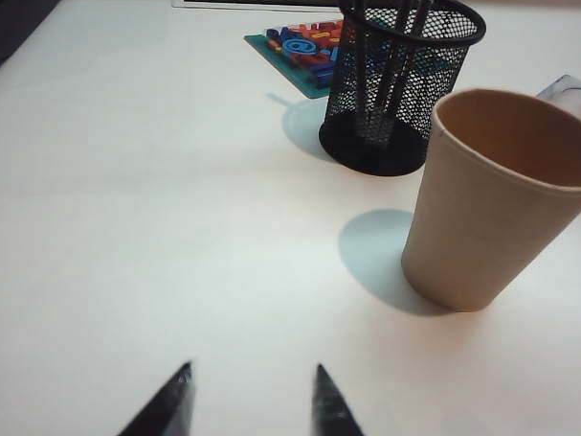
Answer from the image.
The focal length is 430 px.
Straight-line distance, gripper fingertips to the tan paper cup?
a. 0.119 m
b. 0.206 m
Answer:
a. 0.119 m
